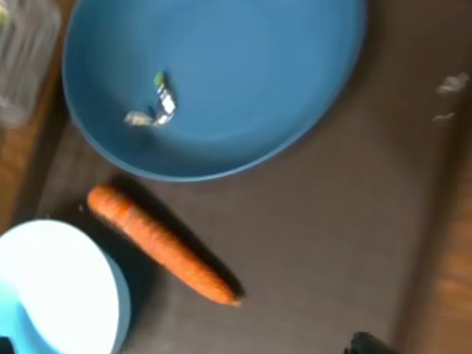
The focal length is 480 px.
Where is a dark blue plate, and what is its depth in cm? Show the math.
Pixel: (233, 15)
Opposite edges: (63, 61), (354, 61)
Span in the image = 354 − 63 = 291 px
Actual span ≈ 19.7 cm
Distance = focal length × actual span / span in the image = 480 × 19.7 / 291 = 32.5 cm
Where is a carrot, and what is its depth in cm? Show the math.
Pixel: (113, 206)
Opposite edges: (92, 190), (237, 304)
Span in the image = √((237 − 92)² + (304 − 190)²) = 184 px
Actual span ≈ 12.8 cm
Distance = focal length × actual span / span in the image = 480 × 12.8 / 184 = 33.4 cm
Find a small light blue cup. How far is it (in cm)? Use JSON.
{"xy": [48, 300], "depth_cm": 36.3}
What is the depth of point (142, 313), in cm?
33.9
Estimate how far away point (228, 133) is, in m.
0.34
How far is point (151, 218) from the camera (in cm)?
32.9
